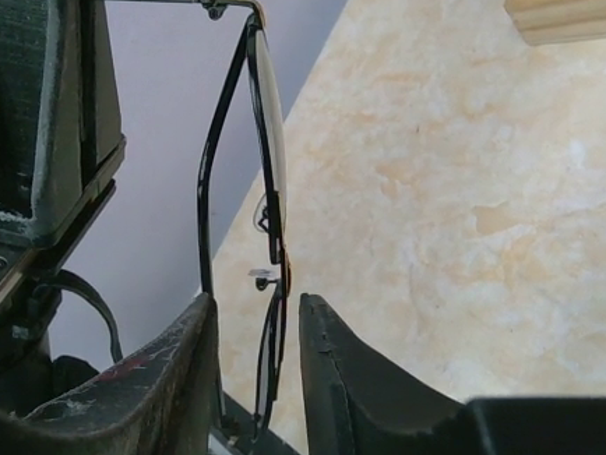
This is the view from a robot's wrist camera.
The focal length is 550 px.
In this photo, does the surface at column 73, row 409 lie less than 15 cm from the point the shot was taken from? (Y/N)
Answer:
Y
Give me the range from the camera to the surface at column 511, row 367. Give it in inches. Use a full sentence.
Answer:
The surface at column 511, row 367 lies at roughly 15.1 in from the camera.
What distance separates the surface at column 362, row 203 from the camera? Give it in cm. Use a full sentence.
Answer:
The distance between the lens and the surface at column 362, row 203 is 54.3 cm.
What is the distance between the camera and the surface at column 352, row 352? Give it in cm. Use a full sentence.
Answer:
In camera coordinates, the surface at column 352, row 352 has a depth of 10.0 cm.
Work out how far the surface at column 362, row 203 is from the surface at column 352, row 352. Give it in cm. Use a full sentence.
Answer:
distance from the surface at column 362, row 203 to the surface at column 352, row 352 is roughly 44.8 cm
